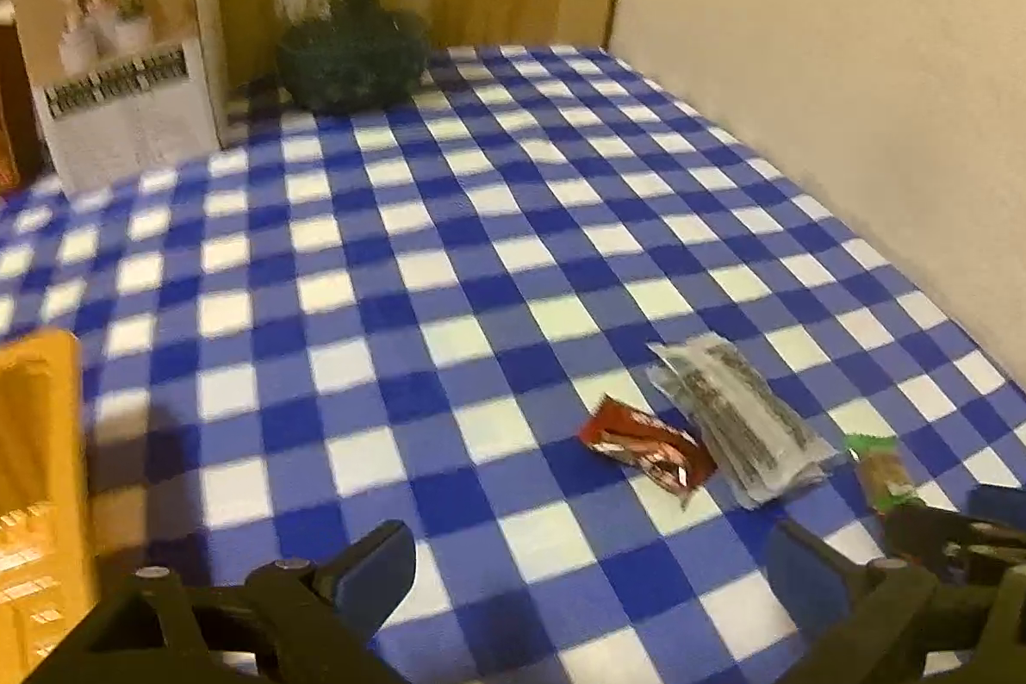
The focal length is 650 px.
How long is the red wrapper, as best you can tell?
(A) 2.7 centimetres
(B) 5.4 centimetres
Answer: B
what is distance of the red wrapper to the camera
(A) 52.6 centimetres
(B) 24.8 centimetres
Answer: B
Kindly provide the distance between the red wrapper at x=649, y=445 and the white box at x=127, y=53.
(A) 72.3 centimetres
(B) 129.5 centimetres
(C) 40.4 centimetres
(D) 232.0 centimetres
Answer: C
